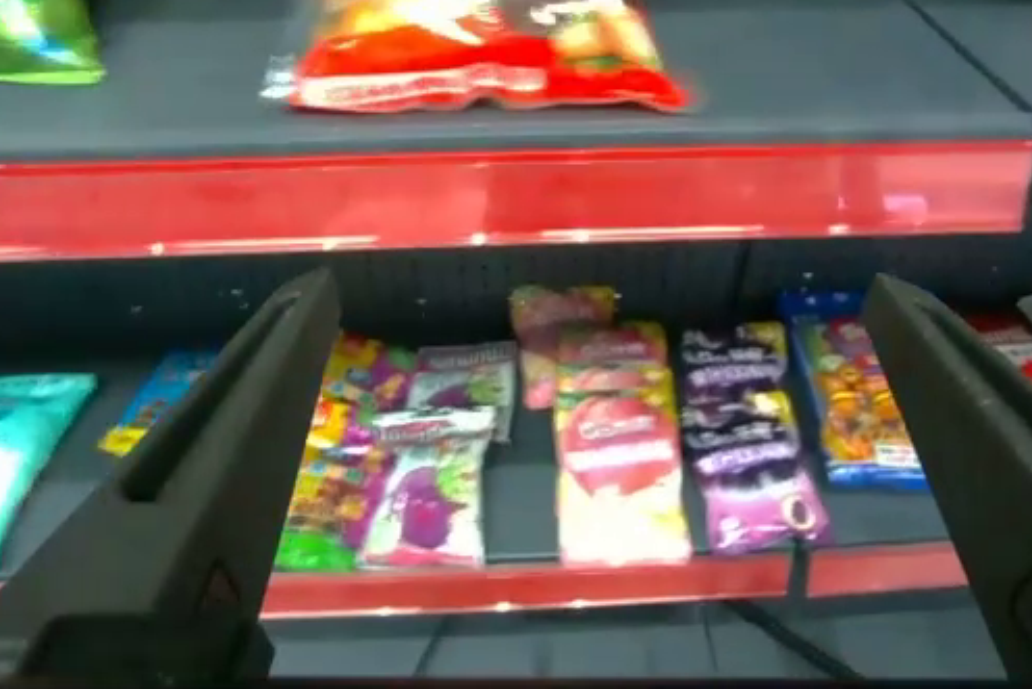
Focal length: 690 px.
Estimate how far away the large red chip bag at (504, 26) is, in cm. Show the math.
Actual span ~ 14.9 cm
Edges: (317, 26), (646, 26)
Span in the image = 646 - 317 = 329 px
Distance = focal length * actual span / span in the image = 690 * 14.9 / 329 = 31.2 cm
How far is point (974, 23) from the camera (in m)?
0.381
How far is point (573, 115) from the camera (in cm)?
30.1
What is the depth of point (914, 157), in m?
0.294
